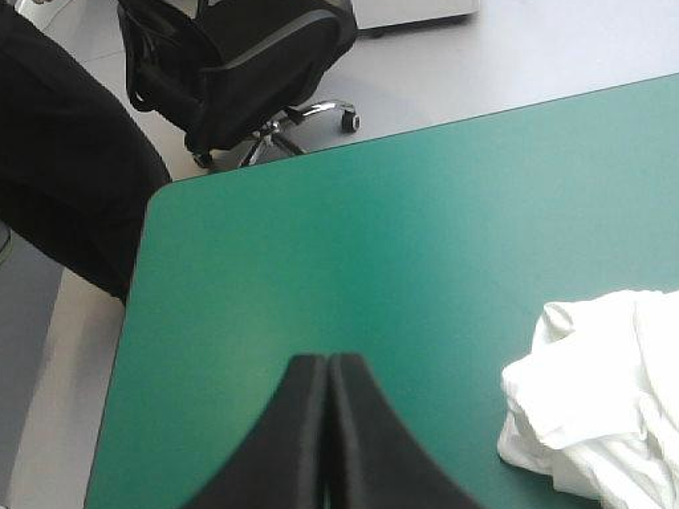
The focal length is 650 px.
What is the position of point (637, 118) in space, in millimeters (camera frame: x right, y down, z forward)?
(292, -134, 650)

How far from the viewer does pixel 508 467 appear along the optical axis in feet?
1.624

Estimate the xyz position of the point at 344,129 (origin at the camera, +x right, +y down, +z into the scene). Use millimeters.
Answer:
(14, -373, 1929)

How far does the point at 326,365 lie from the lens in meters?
0.112

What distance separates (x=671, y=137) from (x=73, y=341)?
1677 mm

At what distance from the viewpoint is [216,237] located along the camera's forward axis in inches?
27.96

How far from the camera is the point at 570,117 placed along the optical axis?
674 mm

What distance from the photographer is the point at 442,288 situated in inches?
23.53

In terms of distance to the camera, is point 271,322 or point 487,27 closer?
point 271,322

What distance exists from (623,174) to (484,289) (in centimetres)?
17.5

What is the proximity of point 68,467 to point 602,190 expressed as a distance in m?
1.494

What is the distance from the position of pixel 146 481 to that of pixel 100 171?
0.857 m

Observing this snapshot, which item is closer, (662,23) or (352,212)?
(352,212)

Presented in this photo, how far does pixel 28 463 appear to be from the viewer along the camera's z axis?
1682 millimetres

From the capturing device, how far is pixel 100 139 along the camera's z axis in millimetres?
1255

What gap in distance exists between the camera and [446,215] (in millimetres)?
644

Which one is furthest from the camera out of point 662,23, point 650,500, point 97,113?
point 662,23

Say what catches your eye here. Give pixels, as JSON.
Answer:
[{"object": "T-shirt", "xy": [643, 407]}]
